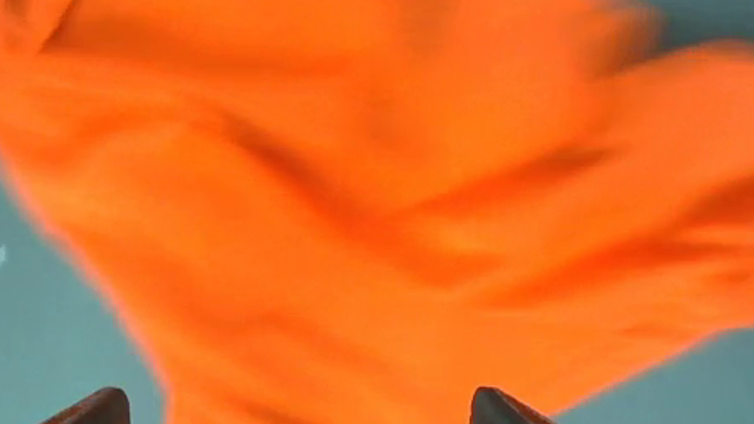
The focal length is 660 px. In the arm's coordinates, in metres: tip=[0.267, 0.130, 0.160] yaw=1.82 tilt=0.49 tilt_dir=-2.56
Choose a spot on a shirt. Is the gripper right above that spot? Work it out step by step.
Shirt: pixel (364, 184)
Where the gripper would land: (361, 222)
Error right in the image ≈ 0.000 m
Error up in the image ≈ 0.017 m
Image right, in the arm's axes = (cos(yaw), sin(yaw)) = (cos(1.82), sin(1.82)) = (-0.247, 0.969)
Image up, in the arm's axes = (-sin(yaw), cos(yaw)) = (-0.969, -0.247)
Move = error right * image right + error up * image up = 0.000 * (-0.247, 0.969) + 0.017 * (-0.969, -0.247) = (-0.016, -0.004) m
Goal = tip + move = (0.267, 0.130) + (-0.016, -0.004) = (0.251, 0.126) m
Distance to move = sqrt((-0.016)^2 + (-0.004)^2) = 0.016 m
Lined up (within 0.02 m)? 0.016 < 0.02, so yes
